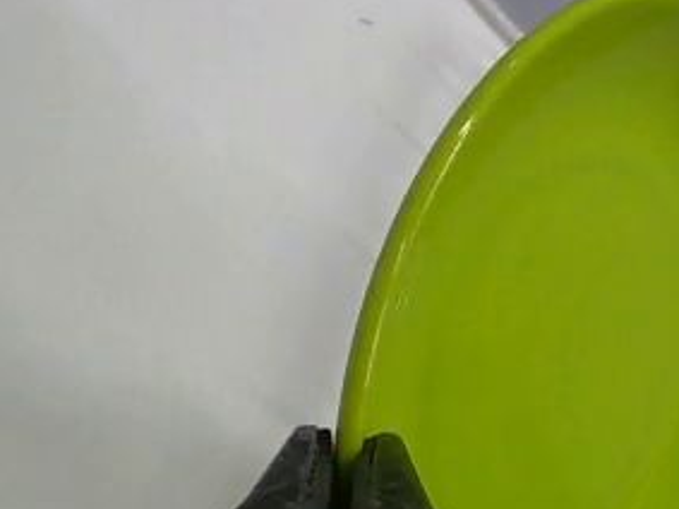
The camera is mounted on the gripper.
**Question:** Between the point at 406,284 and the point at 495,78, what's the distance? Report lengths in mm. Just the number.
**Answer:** 35

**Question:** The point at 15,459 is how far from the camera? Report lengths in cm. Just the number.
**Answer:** 31.7

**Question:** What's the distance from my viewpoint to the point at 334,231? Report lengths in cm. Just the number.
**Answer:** 45.6

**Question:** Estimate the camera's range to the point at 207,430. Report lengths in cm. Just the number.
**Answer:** 37.0

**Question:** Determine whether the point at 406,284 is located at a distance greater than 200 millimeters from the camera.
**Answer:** no

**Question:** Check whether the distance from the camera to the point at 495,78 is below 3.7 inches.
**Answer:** no

